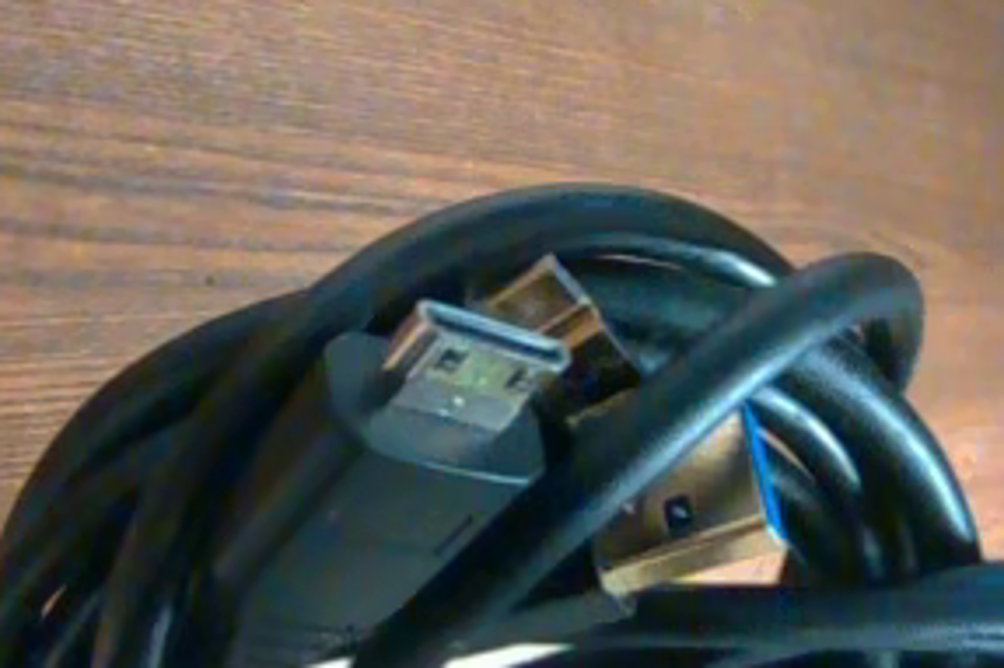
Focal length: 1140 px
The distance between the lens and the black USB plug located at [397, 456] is 8 centimeters.
